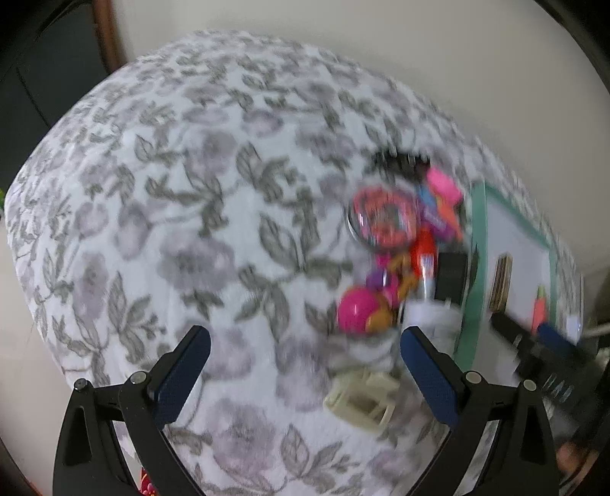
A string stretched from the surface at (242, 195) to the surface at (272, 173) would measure four centimetres.
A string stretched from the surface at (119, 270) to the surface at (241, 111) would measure twenty-three centimetres.
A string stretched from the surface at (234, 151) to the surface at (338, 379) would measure twenty-four centimetres.
